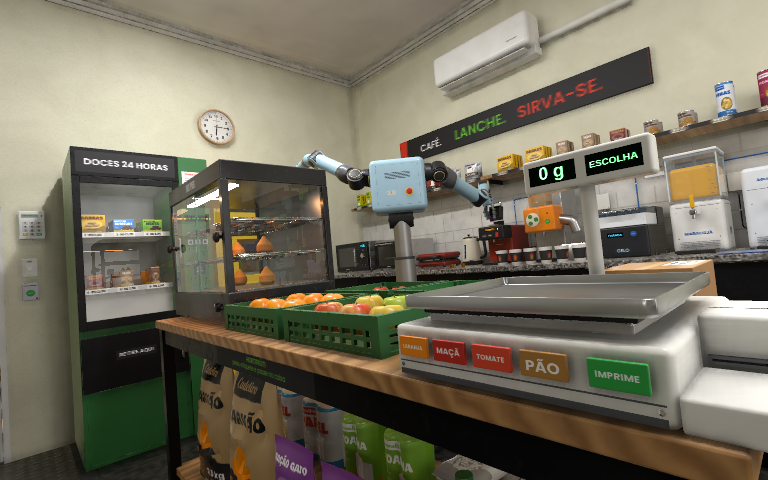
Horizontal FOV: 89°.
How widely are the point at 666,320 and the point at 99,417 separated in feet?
8.814

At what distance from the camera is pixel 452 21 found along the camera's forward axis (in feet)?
11.017

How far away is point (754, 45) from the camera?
2.003 m

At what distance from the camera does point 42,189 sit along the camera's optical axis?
8.397ft

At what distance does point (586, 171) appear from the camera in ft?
2.077

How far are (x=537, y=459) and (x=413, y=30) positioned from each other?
3.793m

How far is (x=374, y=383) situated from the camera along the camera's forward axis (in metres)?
0.568

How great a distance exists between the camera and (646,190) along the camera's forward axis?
2.362 meters

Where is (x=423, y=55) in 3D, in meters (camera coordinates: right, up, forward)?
(0.364, 1.702, 3.624)

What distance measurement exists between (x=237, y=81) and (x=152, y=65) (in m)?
0.677

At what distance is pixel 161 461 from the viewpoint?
217.9 cm

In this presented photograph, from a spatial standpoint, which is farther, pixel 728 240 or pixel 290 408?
pixel 728 240

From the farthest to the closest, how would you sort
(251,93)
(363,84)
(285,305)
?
1. (363,84)
2. (251,93)
3. (285,305)

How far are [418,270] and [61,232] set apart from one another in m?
2.434

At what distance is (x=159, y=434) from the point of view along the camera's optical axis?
7.639ft

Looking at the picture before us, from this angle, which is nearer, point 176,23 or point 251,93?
point 176,23

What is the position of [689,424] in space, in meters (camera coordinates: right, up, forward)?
(0.238, -0.144, 0.306)

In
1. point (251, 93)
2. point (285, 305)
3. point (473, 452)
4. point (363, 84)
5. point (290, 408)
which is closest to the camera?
point (473, 452)

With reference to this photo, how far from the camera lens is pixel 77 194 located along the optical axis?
2157mm

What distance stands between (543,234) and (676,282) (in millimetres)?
2044

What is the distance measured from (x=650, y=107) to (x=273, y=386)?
2562 mm

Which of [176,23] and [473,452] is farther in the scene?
[176,23]

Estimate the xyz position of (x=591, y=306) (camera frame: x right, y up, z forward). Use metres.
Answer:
(0.193, -0.062, 0.366)
